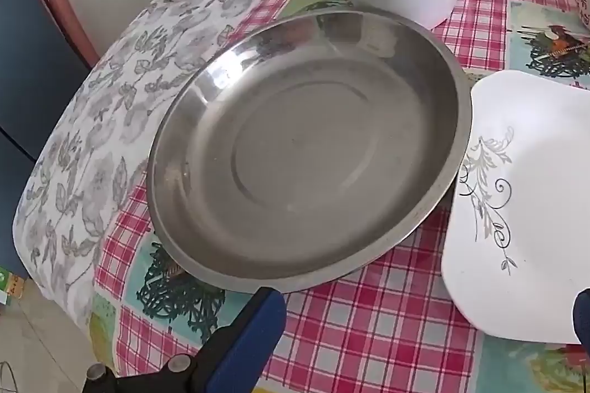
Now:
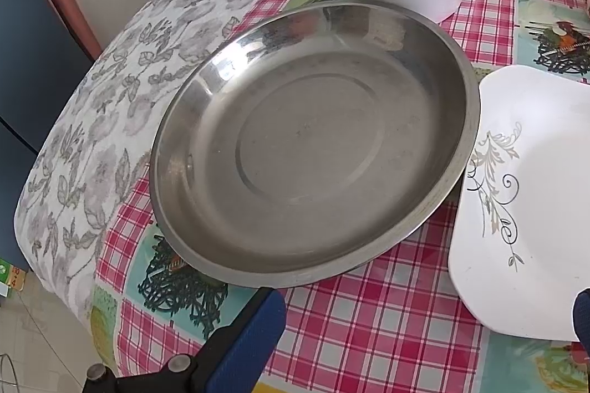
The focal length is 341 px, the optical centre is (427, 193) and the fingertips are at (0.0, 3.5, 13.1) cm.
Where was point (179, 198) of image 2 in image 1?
[176, 205]
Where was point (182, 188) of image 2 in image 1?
[179, 196]
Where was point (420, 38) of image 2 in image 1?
[412, 44]
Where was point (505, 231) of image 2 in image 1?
[498, 235]
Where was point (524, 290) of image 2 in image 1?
[518, 294]
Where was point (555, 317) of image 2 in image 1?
[550, 320]
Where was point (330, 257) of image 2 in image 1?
[325, 263]
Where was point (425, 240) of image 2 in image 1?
[418, 245]
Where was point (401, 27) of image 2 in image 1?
[393, 34]
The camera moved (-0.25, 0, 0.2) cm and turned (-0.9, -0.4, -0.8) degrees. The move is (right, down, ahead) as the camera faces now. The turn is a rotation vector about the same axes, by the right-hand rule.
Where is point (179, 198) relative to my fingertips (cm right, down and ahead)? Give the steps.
In image 1: (176, 205)
Lens distortion: too large to triangulate
Depth by eye ≈ 18.6 cm
Right of the camera ≈ -16.8 cm
Down from the camera ≈ 0.3 cm
Offset = (right, down, depth) − fingertips = (-16.8, 0.3, 18.6) − (0.0, 3.5, 13.1) = (-16.8, -3.2, 5.5) cm
Between the fingers? no
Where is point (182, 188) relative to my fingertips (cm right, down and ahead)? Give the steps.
In image 1: (179, 196)
Lens distortion: too large to triangulate
Depth by eye ≈ 19.4 cm
Right of the camera ≈ -17.2 cm
Down from the camera ≈ -0.3 cm
Offset = (right, down, depth) − fingertips = (-17.2, -0.3, 19.4) − (0.0, 3.5, 13.1) = (-17.2, -3.8, 6.3) cm
Between the fingers? no
